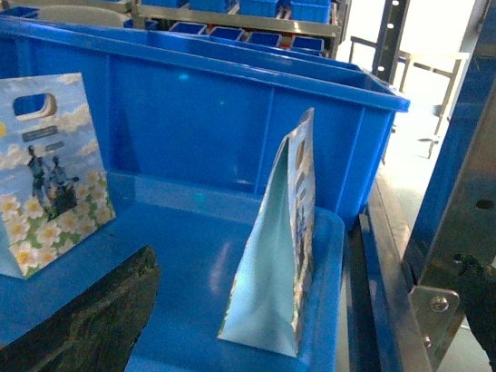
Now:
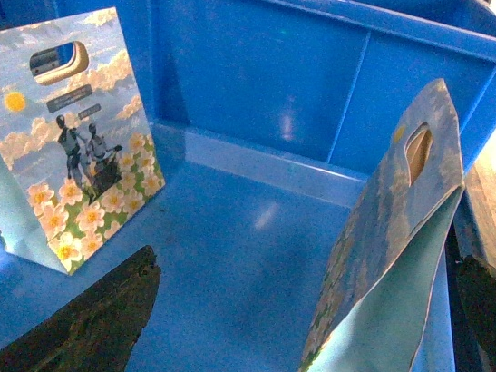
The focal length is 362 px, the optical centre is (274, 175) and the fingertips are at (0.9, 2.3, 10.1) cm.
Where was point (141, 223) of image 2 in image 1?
[92, 244]
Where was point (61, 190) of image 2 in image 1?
[25, 204]
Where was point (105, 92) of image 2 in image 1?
[68, 133]
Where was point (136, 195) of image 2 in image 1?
[89, 221]
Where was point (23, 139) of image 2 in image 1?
[0, 158]
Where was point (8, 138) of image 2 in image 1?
out of view
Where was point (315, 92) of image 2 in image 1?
[240, 138]
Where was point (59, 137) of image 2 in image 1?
[29, 162]
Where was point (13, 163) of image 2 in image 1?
out of view
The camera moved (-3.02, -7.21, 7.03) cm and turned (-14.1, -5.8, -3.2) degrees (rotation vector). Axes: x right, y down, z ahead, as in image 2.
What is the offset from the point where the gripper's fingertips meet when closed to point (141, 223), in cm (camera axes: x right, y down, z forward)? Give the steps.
Same point in image 1: (92, 244)
Lens distortion: small
Without the rotation = (92, 244) rotated by (14.1, 5.8, 3.2) degrees = (137, 144)
Disparity in y = 144 - 223 = -79 px
Pixels from centre = 144 - 175 = -31 px
Depth = (focal length * move down - pixels from centre * move ahead) / disparity = (362 * (-7.21) - (-31) * 7.03) / (-79) = (-2610.02 - (-217.93)) / (-79) = -2392.09 / (-79) = 30.3 cm
Right of the camera = (x - centre x) * depth / focal length = (141 - 274) * 30.3 / 362 = -11.1 cm
Down from the camera = (y - centre y) * depth / focal length = (223 - 175) * 30.3 / 362 = 4.0 cm
From the fingertips = (right, down, depth) - fingertips = (-11.1, 4.0, 30.3) - (0.9, 2.3, 10.1) = (-12.0, 1.7, 20.2) cm
Between the fingers? no
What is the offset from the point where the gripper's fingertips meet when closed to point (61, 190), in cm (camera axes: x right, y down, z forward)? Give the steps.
Same point in image 1: (25, 204)
Lens distortion: small
Without the rotation = (25, 204) rotated by (14.1, 5.8, 3.2) degrees = (74, 103)
Disparity in y = 103 - 190 = -87 px
Pixels from centre = 103 - 175 = -72 px
Depth = (focal length * move down - pixels from centre * move ahead) / disparity = (362 * (-7.21) - (-72) * 7.03) / (-87) = (-2610.02 - (-506.16)) / (-87) = -2103.86 / (-87) = 24.2 cm
Right of the camera = (x - centre x) * depth / focal length = (61 - 274) * 24.2 / 362 = -14.2 cm
Down from the camera = (y - centre y) * depth / focal length = (190 - 175) * 24.2 / 362 = 1.0 cm
From the fingertips = (right, down, depth) - fingertips = (-14.2, 1.0, 24.2) - (0.9, 2.3, 10.1) = (-15.1, -1.3, 14.1) cm
Between the fingers? no
